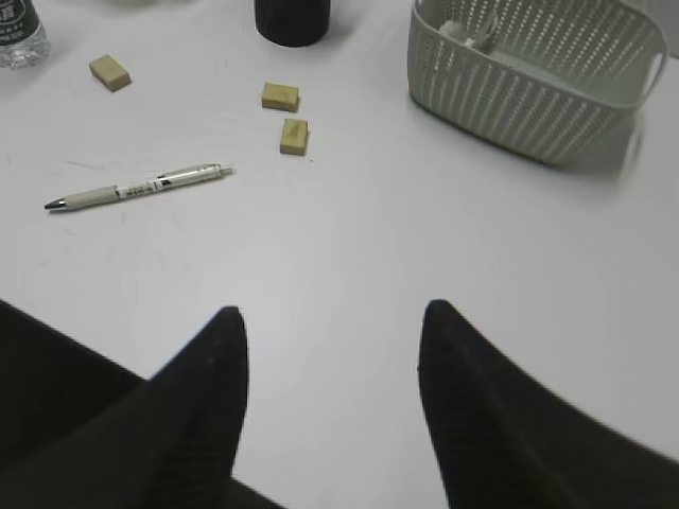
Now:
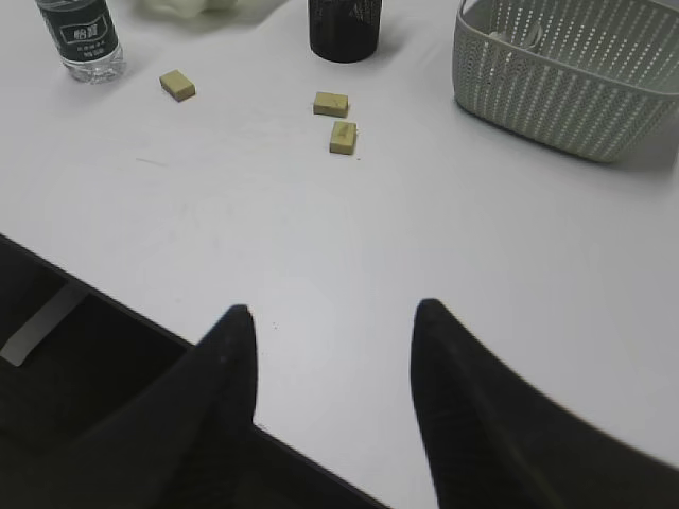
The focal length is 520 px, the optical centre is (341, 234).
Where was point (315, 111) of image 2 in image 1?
[264, 105]
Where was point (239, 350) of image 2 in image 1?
on the gripper
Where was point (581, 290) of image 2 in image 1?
[531, 302]
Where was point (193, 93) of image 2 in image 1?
[128, 82]
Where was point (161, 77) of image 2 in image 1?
[91, 64]
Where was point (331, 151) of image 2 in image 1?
[282, 151]
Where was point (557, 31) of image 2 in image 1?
[513, 19]
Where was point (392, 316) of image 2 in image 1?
[346, 337]
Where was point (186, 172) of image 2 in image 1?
[123, 177]
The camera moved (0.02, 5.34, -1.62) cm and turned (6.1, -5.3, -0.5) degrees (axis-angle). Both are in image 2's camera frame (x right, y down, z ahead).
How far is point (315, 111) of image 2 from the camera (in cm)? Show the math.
Match in image 1: (264, 105)
Lens distortion: small
With the camera's turn undone = (264, 105) rotated by (-6.1, 5.3, 0.5) degrees = (315, 163)
Disparity in y = 163 - 111 = 52 px
Pixels from centre = 163 - 234 = -71 px
Depth = (focal length * move down - pixels from centre * move ahead) / disparity = (520 * 5.34 - (-71) * (-1.62)) / 52 = (2776.8 - 115.02) / 52 = 2661.78 / 52 = 51.2 cm
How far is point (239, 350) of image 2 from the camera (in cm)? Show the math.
Match in image 1: it moves with the camera, so can't triangulate
Depth ≈ 9.9 cm
